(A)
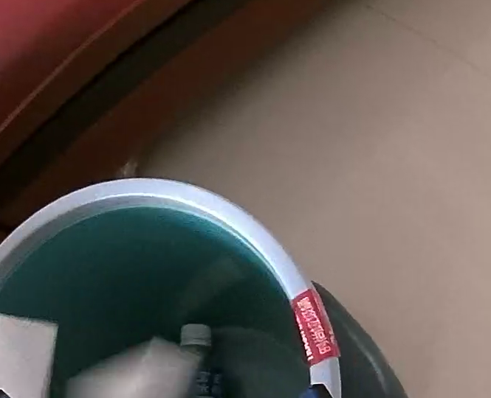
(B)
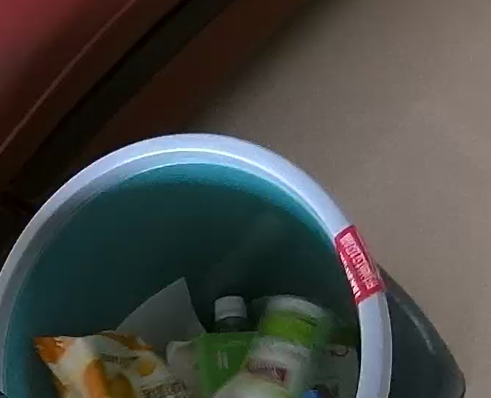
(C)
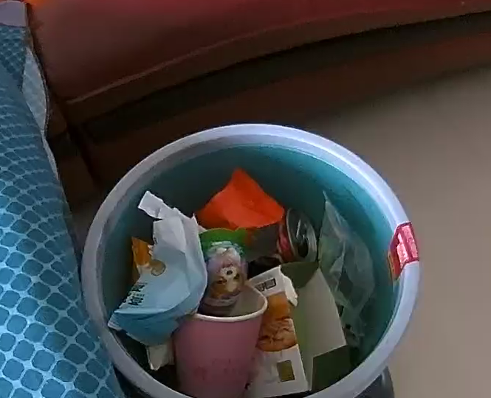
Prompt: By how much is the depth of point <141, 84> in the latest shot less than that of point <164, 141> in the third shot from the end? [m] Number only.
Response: 0.223

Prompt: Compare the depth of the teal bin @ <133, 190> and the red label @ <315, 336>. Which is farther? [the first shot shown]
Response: teal bin

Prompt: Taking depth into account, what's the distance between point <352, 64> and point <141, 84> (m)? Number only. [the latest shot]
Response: 0.391

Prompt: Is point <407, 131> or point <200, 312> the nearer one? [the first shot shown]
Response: point <200, 312>

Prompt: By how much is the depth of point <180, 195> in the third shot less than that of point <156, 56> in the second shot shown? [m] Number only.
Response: 0.192

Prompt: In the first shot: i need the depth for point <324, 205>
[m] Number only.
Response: 0.696

